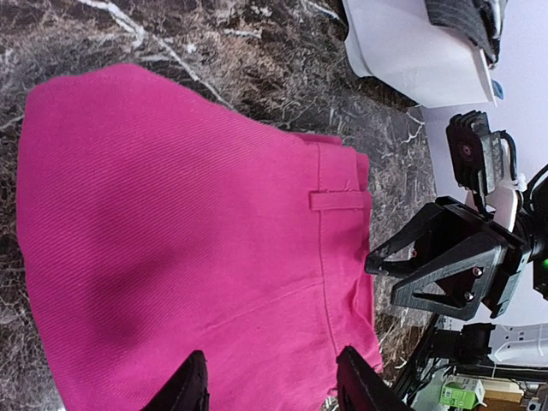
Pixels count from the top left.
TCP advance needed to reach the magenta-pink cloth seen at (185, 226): 5.3cm.
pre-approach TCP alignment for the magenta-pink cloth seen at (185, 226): 4.0cm left, 2.6cm up.
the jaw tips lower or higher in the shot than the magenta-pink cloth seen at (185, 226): Lower.
